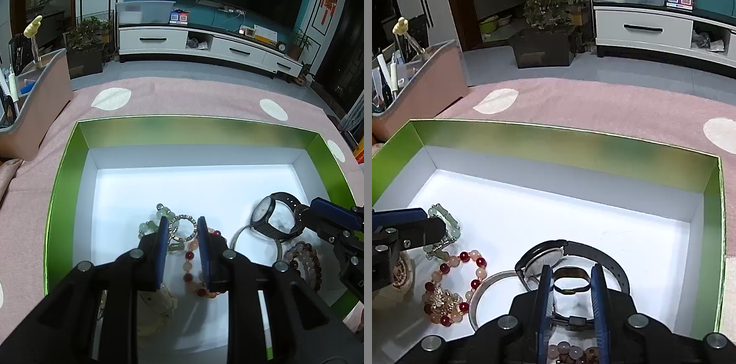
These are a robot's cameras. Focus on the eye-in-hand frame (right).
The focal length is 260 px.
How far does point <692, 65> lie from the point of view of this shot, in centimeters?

Around 136.6 cm.

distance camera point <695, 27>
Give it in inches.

Around 48.2 in.

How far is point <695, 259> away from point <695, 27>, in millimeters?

Around 1690 mm.

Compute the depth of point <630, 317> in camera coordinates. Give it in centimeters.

Around 7.5 cm.

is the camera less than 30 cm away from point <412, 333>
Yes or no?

Yes.

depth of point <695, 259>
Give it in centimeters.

Around 14.0 cm.

